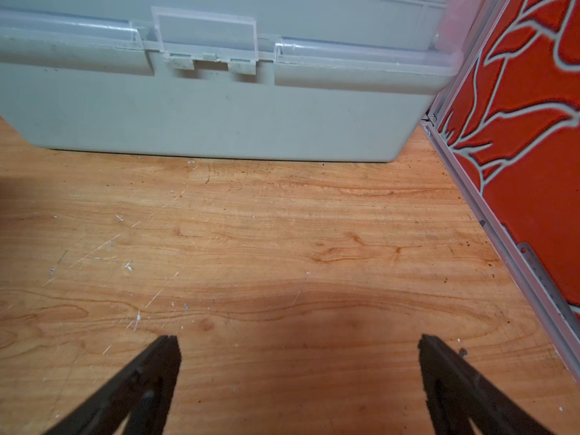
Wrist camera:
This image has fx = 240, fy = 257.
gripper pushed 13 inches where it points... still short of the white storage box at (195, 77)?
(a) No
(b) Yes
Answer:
(a)
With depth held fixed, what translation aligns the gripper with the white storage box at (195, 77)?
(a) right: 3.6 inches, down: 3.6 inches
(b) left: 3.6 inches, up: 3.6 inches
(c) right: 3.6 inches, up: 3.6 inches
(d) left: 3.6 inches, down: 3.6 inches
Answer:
(b)
